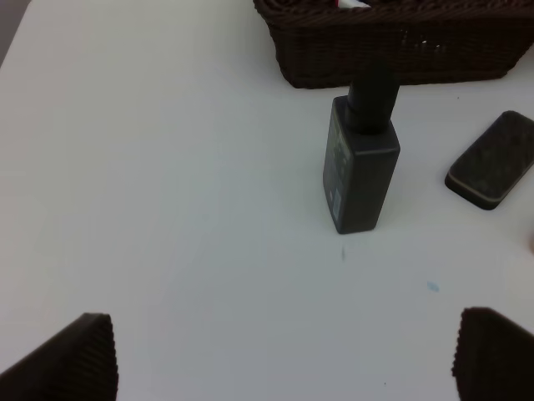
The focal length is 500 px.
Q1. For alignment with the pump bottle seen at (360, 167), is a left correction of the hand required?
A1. no

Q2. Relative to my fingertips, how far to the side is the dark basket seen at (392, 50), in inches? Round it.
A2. About 4 inches to the right, I think.

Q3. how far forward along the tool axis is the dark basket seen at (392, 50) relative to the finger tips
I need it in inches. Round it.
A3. Something like 15 inches.

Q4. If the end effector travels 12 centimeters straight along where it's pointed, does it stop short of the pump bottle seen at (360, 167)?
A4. yes

